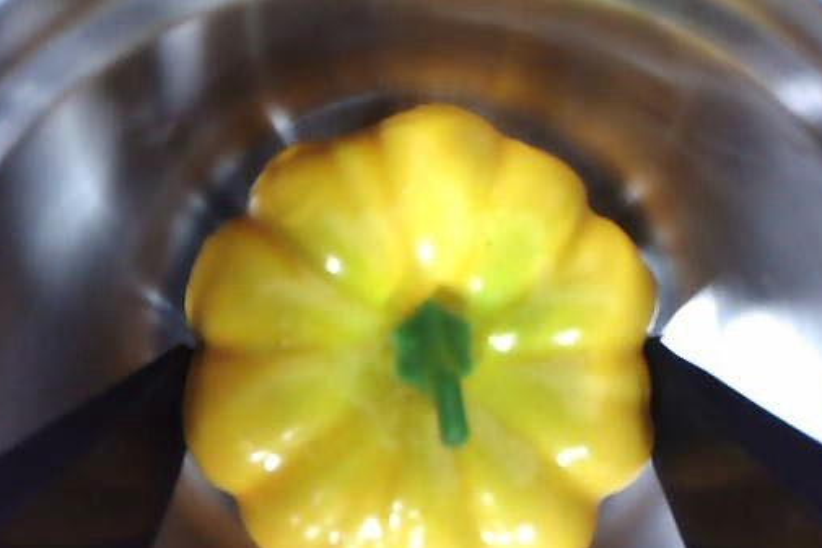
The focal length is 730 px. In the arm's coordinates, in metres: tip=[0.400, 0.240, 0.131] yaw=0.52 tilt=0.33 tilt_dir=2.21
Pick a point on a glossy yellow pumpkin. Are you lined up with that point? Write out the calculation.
Glossy yellow pumpkin: at (422, 337)
Spot straight below the gripper: (421, 367)
Gap right in the image ≈ 0.001 m
Gap up in the image ≈ 0.011 m
Image right, in the arm's axes = (cos(yaw), sin(yaw)) = (cos(0.52), sin(0.52)) = (0.868, 0.497)
Image up, in the arm's axes = (-sin(yaw), cos(yaw)) = (-0.497, 0.868)
Move = gap right × image right + gap up × image up = 0.001 × (0.868, 0.497) + 0.011 × (-0.497, 0.868) = (-0.005, 0.010) m
Target = tip + move = (0.400, 0.240) + (-0.005, 0.010) = (0.395, 0.250) m
Distance to move = √((-0.005)² + 0.010²) = 0.011 m
Lined up (within 0.02 m)? 0.011 < 0.02, so yes
